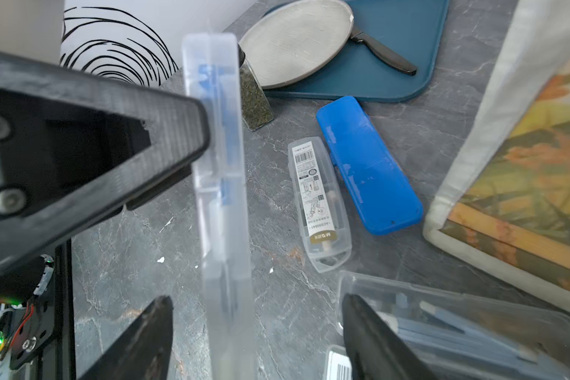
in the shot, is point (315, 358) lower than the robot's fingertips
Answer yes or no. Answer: yes
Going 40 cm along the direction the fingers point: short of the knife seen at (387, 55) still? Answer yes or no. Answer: no
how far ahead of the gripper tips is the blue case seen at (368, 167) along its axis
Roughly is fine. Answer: 16 cm
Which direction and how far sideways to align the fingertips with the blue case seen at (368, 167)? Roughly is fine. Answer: right by 11 cm
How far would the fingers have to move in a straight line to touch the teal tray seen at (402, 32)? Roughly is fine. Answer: 38 cm
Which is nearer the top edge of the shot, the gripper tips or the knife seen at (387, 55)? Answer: the knife seen at (387, 55)
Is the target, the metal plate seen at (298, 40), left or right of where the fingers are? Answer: right
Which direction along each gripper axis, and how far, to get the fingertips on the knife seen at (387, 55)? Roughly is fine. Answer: right by 17 cm, up by 6 cm, forward by 29 cm
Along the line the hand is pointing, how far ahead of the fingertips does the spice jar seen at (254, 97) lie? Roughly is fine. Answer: 26 cm
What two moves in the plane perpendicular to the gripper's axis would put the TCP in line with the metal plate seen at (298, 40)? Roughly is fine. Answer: right by 6 cm, up by 8 cm
